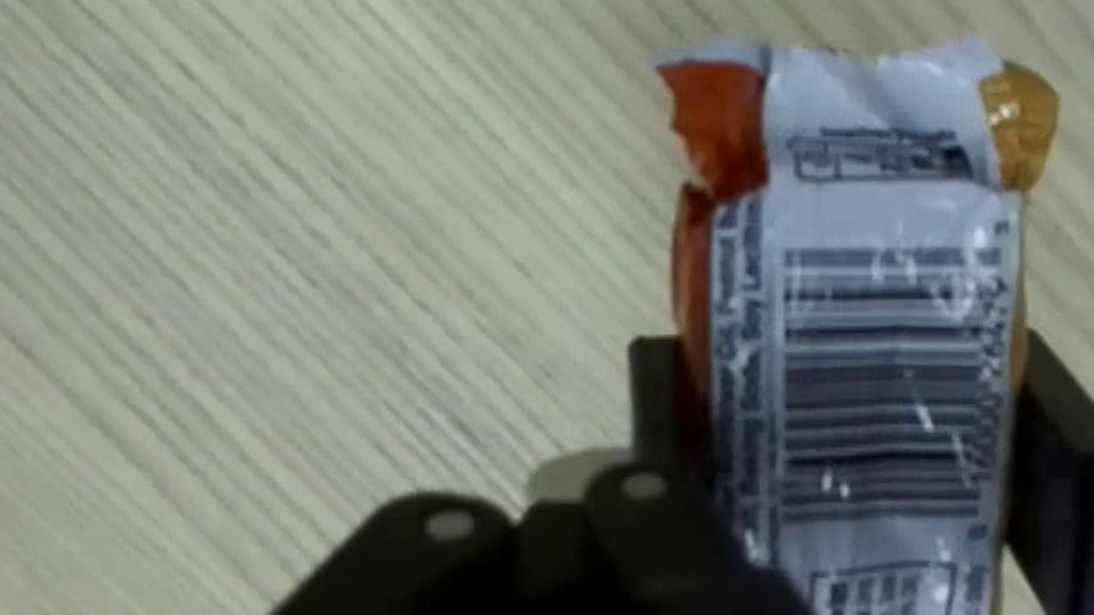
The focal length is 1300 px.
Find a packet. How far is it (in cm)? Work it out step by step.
Pixel: (846, 267)
Edges: (689, 373), (1022, 370)
Apparent span = sqrt((1022 - 689)**2 + (373 - 370)**2) = 333 px
Real span ~ 3.7 cm
Distance from the camera = focal length * real span / apparent span = 1300 * 3.7 / 333 = 14.4 cm
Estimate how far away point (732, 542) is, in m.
0.112
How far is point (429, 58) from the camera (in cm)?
21.4
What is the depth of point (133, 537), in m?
0.247
